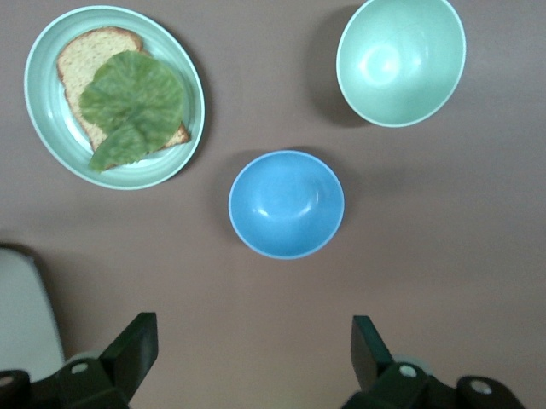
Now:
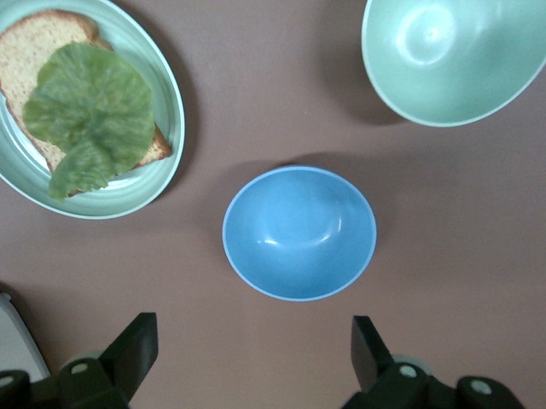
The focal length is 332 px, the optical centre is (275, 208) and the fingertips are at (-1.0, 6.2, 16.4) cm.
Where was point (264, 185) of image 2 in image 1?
[262, 165]
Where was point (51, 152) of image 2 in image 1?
[95, 133]
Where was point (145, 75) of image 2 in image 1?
[177, 78]
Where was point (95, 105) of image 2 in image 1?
[137, 98]
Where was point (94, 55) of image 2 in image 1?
[142, 61]
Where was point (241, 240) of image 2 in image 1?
[242, 210]
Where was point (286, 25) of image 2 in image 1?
[282, 51]
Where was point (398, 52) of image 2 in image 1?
[362, 75]
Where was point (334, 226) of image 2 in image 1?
[313, 201]
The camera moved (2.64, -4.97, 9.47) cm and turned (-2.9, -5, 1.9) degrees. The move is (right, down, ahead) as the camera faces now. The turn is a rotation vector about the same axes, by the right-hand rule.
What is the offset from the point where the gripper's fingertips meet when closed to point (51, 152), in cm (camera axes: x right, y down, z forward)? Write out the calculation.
In image 1: (95, 133)
Lens distortion: small
Without the rotation = (95, 133) rotated by (2.9, 5, -1.9) degrees = (126, 124)
Disparity in x = 126 - 51 = 75 px
Pixels from centre = 126 - 275 = -149 px
Depth = (focal length · move right - pixels from centre · move ahead) / disparity = (332 · 2.64 - (-149) · 9.47) / 75 = (876.48 - (-1411.03)) / 75 = 2287.51 / 75 = 30.5 cm
Right of the camera ≈ -20.9 cm
Down from the camera ≈ -5.1 cm
Offset = (right, down, depth) - fingertips = (-20.9, -5.1, 30.5) - (-1.0, 6.2, 16.4) = (-19.9, -11.3, 14.1) cm
If I closed now, would that point be between the fingertips? no
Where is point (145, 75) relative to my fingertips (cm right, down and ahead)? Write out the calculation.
In image 1: (177, 78)
Lens distortion: small
Without the rotation = (177, 78) rotated by (2.9, 5, -1.9) degrees = (202, 64)
Disparity in x = 202 - 145 = 57 px
Pixels from centre = 202 - 275 = -73 px
Depth = (focal length · move right - pixels from centre · move ahead) / disparity = (332 · 2.64 - (-73) · 9.47) / 57 = (876.48 - (-691.31)) / 57 = 1567.79 / 57 = 27.5 cm
Right of the camera ≈ -10.9 cm
Down from the camera ≈ -11.1 cm
Offset = (right, down, depth) - fingertips = (-10.9, -11.1, 27.5) - (-1.0, 6.2, 16.4) = (-9.9, -17.3, 11.1) cm
If I closed now, would that point be between the fingertips? no
